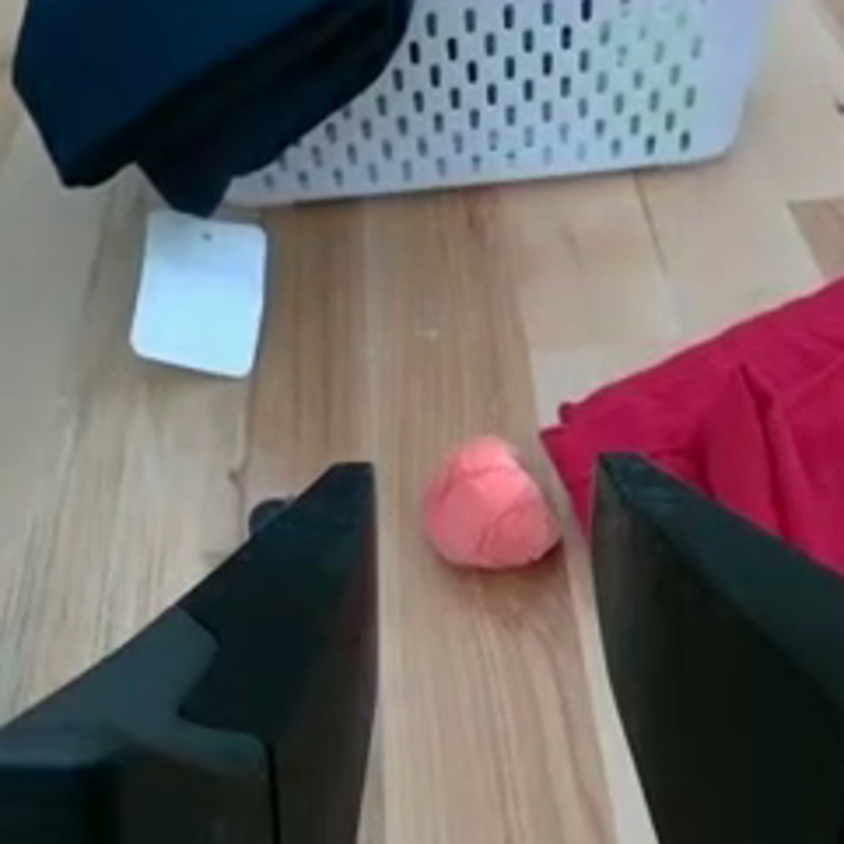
How far should the jaws open to grab the small white tag seen at <201, 299>? (Unit: centimetres)
=> roughly 3.4 centimetres
Range to the small white tag seen at <201, 299>? (Unit: centimetres)
=> roughly 32.4 centimetres
